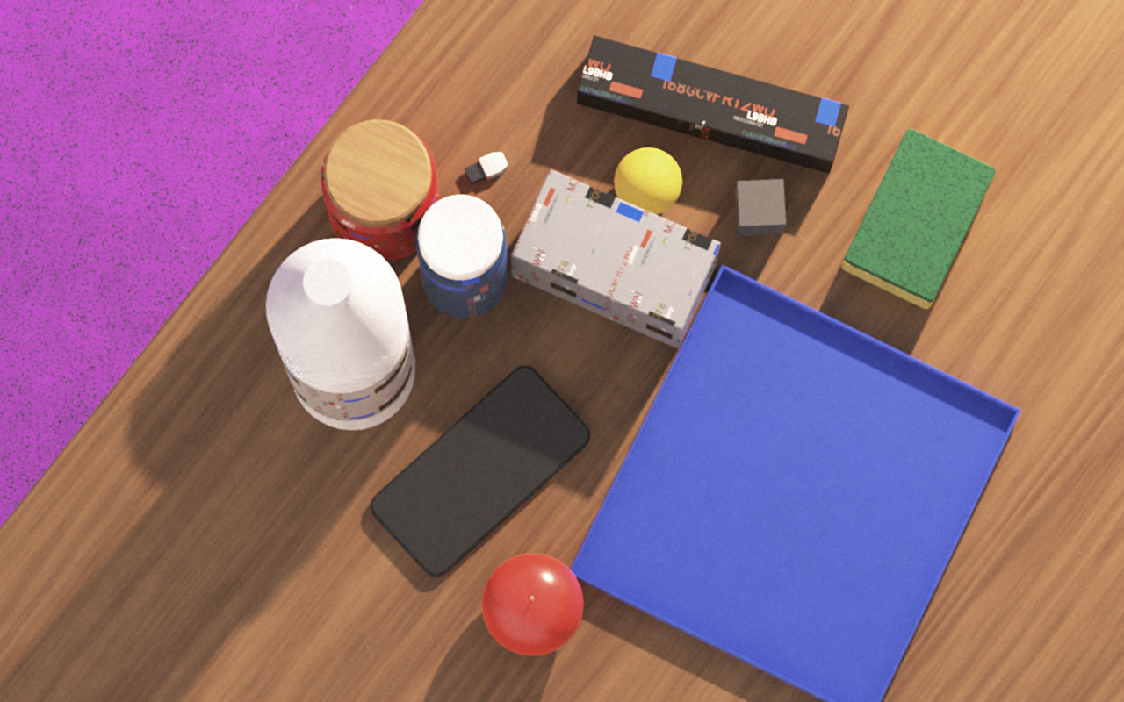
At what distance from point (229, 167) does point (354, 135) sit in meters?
0.818

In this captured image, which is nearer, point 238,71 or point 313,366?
point 313,366

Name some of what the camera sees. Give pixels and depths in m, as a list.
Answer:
- block [760, 207]: 2.614 m
- jar [462, 256]: 2.494 m

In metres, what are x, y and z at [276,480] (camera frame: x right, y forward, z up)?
(-0.200, 2.611, -0.091)

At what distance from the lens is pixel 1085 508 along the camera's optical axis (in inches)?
102.74

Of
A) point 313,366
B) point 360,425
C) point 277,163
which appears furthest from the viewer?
point 277,163

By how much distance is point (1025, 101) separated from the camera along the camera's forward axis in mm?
2662

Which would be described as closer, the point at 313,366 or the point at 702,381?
the point at 313,366

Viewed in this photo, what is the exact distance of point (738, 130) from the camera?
2.618m

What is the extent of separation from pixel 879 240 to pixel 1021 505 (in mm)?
210

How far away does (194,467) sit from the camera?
8.570 feet

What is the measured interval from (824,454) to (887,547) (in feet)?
0.258

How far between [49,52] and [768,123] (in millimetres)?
961

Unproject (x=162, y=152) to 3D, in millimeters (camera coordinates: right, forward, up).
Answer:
(-359, 3340, 178)

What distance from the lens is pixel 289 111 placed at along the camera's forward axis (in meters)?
3.347

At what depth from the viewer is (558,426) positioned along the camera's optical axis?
261.0cm

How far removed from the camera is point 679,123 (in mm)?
2630

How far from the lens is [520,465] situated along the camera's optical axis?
260.5cm
